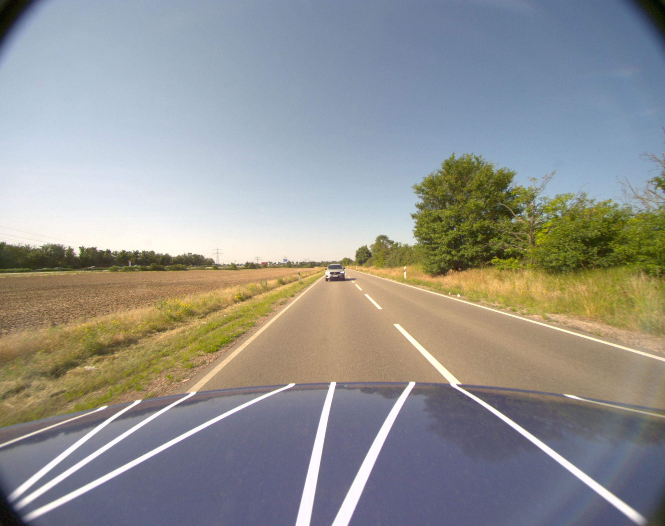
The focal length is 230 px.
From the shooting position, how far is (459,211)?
57.1 ft

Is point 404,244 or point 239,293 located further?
point 404,244

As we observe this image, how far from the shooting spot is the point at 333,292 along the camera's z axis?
1361 centimetres

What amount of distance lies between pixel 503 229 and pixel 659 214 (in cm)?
682

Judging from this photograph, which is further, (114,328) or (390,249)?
(390,249)

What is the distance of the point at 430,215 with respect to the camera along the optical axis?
17.1 m

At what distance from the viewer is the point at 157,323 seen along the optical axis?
21.3ft

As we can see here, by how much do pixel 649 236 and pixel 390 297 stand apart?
26.8 feet

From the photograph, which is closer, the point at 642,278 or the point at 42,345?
the point at 42,345

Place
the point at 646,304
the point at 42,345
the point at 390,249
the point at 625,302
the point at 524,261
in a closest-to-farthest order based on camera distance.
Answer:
the point at 42,345 → the point at 646,304 → the point at 625,302 → the point at 524,261 → the point at 390,249

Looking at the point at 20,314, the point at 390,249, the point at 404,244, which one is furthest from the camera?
the point at 390,249

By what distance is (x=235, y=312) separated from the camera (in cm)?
880

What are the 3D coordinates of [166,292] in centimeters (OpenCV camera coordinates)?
(-1283, 205, 1790)

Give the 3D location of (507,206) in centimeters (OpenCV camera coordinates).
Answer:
(1091, -372, 1467)

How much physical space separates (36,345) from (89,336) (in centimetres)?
83

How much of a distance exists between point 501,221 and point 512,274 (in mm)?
4594

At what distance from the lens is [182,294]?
16.3m

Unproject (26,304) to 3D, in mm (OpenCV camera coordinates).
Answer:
(-15735, 1966, 11955)

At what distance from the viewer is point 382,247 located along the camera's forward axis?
43.7m

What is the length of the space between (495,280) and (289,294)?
1042 centimetres

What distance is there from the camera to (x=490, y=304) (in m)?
8.77

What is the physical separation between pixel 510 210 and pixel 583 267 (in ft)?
21.9

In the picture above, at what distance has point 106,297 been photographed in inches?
585
